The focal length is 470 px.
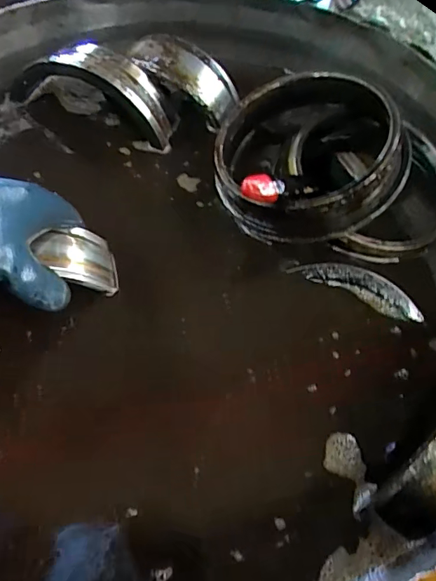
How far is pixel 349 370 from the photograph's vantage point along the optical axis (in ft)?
1.202

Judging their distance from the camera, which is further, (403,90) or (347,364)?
(403,90)

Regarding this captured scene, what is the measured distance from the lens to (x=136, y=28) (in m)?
0.516

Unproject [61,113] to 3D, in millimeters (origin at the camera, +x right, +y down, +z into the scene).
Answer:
(-167, -189, 498)

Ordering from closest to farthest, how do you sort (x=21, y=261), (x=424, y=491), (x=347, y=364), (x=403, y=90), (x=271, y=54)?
(x=424, y=491)
(x=21, y=261)
(x=347, y=364)
(x=403, y=90)
(x=271, y=54)

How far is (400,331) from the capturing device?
15.02 inches

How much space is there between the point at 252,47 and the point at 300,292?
0.304 meters

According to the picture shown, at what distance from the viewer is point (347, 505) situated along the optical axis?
0.316 m

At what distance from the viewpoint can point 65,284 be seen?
0.365m

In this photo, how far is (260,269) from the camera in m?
0.416

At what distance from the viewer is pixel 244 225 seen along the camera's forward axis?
42.8cm

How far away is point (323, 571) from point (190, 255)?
0.880 ft

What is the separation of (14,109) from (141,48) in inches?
5.73

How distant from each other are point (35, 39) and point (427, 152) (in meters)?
0.415

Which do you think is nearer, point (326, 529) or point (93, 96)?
point (326, 529)

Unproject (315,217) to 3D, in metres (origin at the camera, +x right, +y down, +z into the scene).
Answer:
(0.081, -0.060, 0.386)

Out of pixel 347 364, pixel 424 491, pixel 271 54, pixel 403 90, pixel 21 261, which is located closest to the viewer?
pixel 424 491

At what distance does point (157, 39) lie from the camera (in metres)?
0.469

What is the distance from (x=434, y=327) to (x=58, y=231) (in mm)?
316

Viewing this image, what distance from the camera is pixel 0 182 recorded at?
34.1 centimetres

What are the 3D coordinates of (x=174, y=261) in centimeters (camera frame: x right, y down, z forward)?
(-4.1, -2.7, 43.6)

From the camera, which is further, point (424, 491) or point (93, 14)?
point (93, 14)

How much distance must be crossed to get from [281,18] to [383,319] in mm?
337
